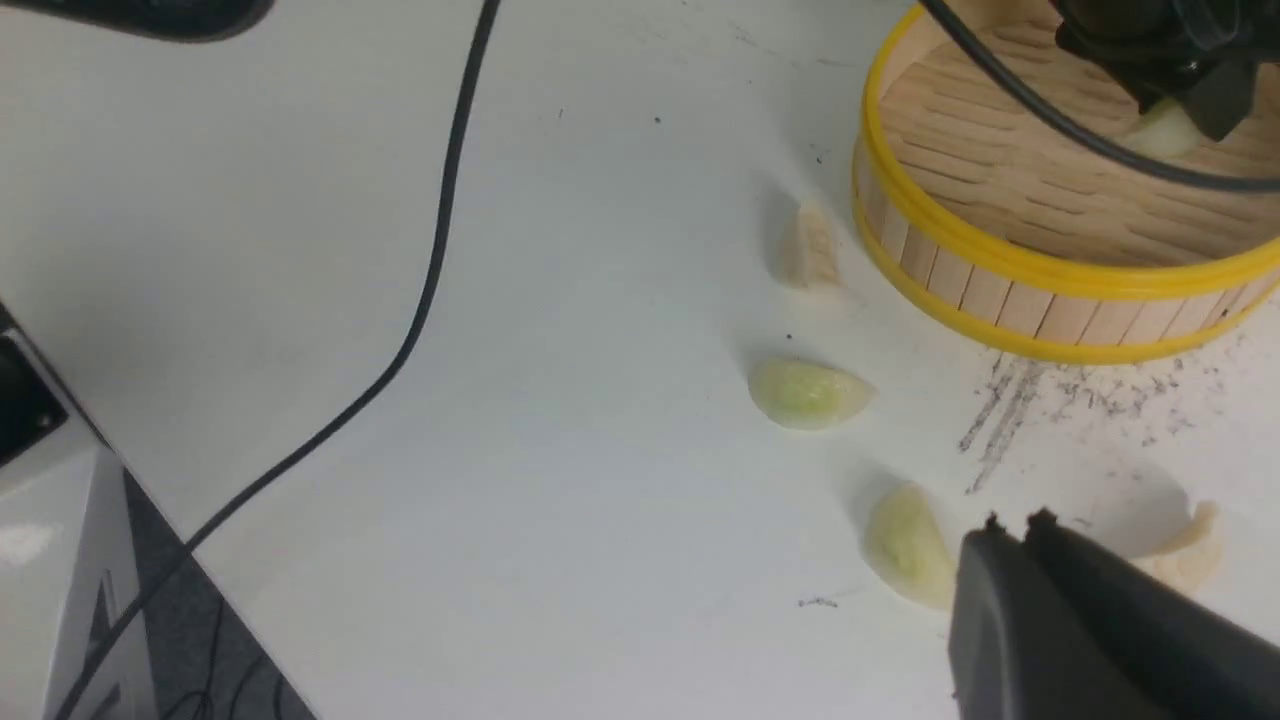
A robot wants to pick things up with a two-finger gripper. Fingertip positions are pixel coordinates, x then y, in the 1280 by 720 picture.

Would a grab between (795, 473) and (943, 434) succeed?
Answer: No

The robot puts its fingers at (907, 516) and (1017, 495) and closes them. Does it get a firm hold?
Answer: No

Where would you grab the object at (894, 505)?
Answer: [[849, 554], [959, 530]]

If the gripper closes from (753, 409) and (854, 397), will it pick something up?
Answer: No

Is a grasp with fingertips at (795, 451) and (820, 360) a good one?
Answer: Yes

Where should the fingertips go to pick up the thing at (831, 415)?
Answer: [[785, 466], [818, 343]]

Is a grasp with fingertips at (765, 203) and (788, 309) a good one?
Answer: No

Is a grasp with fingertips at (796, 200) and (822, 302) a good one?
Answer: Yes

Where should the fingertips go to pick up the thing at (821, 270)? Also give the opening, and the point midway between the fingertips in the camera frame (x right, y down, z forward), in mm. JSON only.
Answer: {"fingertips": [[799, 191], [820, 313]], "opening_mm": 85, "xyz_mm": [82, -69, 489]}

